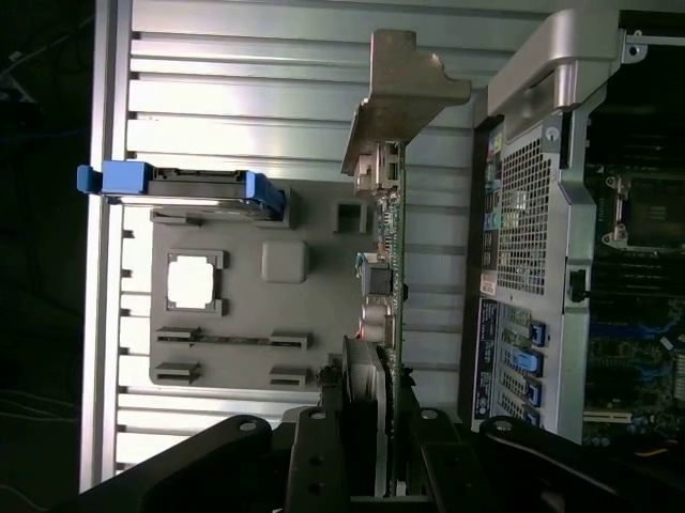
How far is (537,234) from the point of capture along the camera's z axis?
11.57 inches

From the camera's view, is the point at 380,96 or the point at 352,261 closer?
the point at 380,96

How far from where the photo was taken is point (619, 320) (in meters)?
0.40

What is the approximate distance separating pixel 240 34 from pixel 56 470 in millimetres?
1519

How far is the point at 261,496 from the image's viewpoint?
0.336 ft

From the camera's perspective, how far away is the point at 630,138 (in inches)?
15.65

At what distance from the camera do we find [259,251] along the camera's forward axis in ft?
1.37

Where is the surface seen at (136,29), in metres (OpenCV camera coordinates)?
(-0.208, -0.236, 0.422)

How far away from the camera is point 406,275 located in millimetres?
424

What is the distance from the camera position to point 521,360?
29.6 cm

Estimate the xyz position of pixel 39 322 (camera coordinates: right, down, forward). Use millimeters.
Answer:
(-950, 190, 1310)

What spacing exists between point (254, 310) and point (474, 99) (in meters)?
0.30

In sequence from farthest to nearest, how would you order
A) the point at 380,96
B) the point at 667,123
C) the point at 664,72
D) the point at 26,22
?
1. the point at 26,22
2. the point at 667,123
3. the point at 664,72
4. the point at 380,96

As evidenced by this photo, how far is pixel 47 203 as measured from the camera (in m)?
1.30

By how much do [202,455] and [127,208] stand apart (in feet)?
1.30

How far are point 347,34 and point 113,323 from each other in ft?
1.23

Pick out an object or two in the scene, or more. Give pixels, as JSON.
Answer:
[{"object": "gpu", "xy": [395, 290]}]

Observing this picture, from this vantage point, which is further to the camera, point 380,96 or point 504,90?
point 504,90
